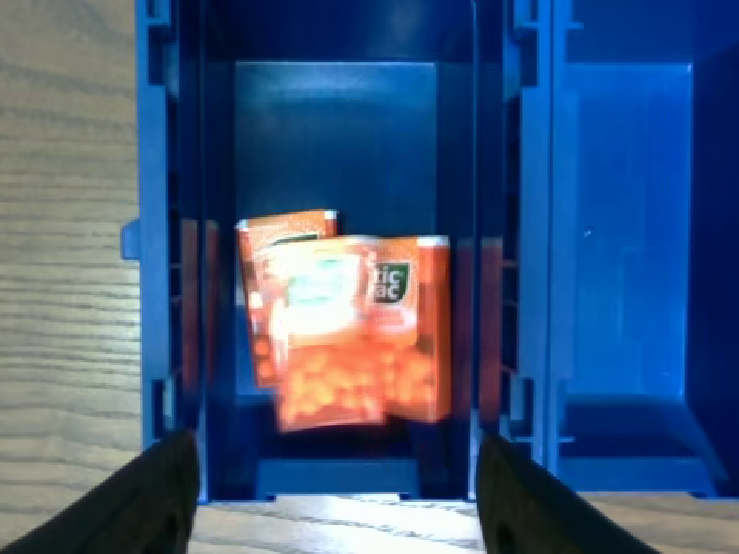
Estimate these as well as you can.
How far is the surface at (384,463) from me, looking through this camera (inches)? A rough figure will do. ~7 inches.
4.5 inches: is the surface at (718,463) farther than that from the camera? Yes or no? Yes.
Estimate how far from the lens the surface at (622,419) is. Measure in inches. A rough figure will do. ~8 inches.
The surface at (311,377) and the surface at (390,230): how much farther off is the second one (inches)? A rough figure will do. ~1 inch.
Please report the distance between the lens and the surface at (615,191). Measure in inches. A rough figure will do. ~8 inches.
